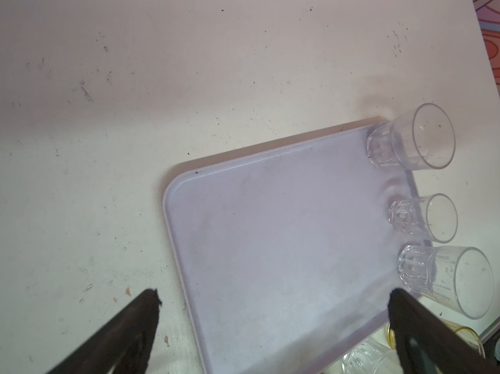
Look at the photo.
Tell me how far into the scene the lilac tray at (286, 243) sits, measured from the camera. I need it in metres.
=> 0.310
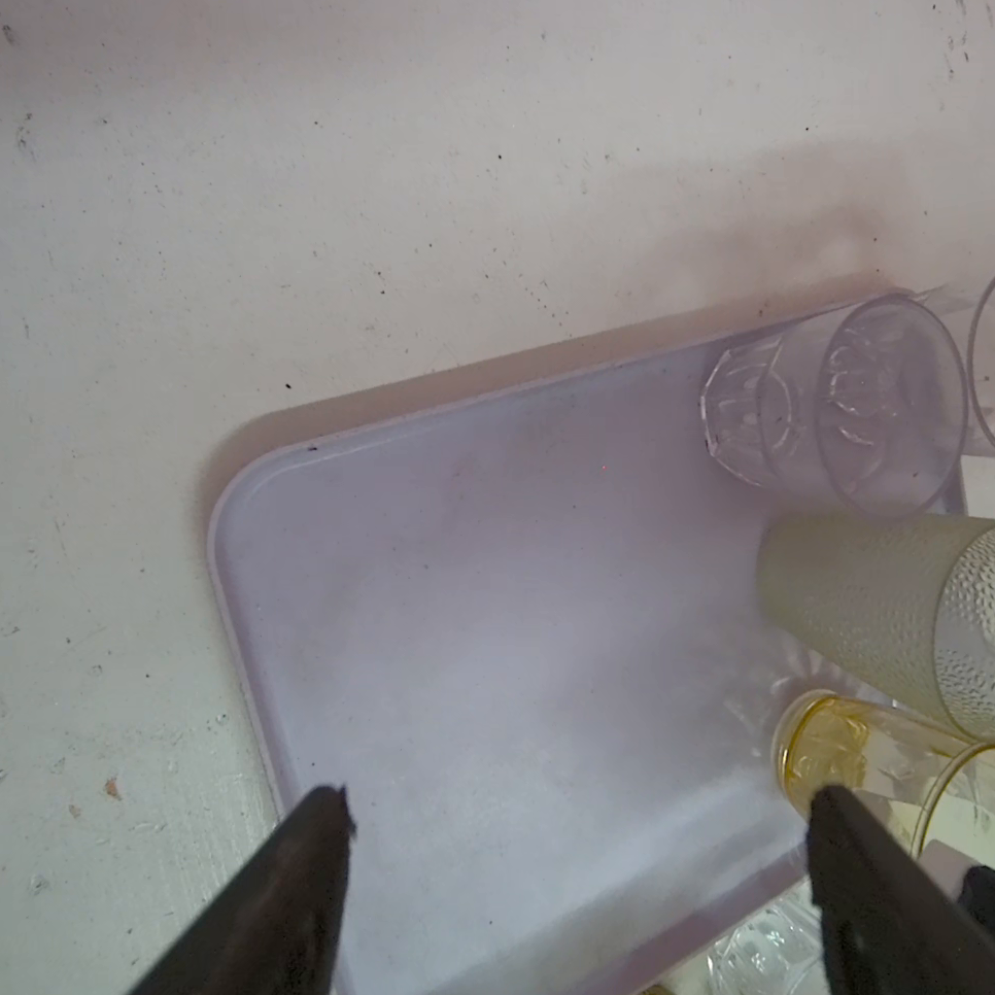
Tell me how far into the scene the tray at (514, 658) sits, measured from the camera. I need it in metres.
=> 0.303
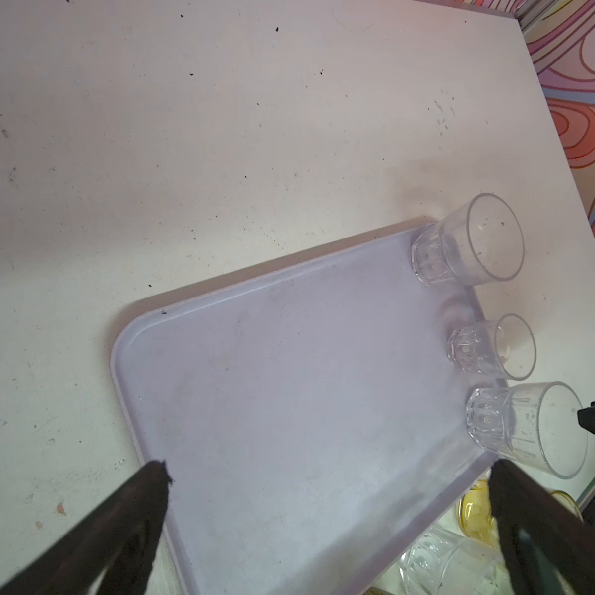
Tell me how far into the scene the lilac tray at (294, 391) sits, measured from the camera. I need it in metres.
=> 0.297
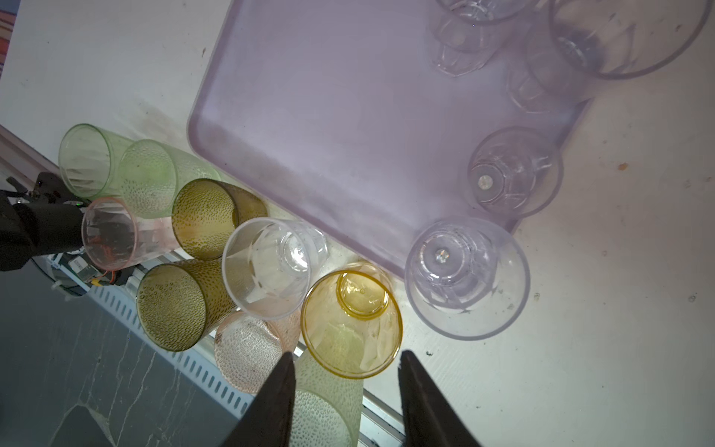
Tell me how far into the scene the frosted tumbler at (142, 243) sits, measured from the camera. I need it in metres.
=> 0.263
